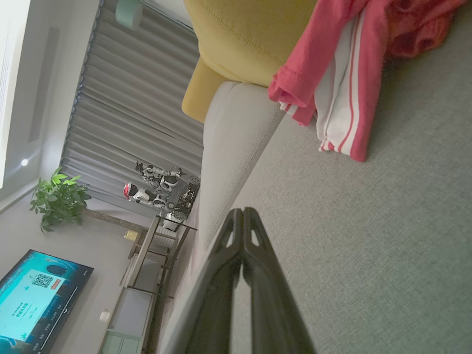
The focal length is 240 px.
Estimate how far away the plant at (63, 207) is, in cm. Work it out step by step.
Real size ≈ 65.4 cm
Opposite edges: (48, 179), (72, 223)
Size in pixels = √((72 − 48)² + (223 − 179)²) = 50 px
Distance = focal length × real size / size in pixels = 240 × 65.4 / 50 = 313.9 cm
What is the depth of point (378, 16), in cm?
16.6
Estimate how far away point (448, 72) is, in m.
0.165
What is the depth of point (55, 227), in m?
3.142
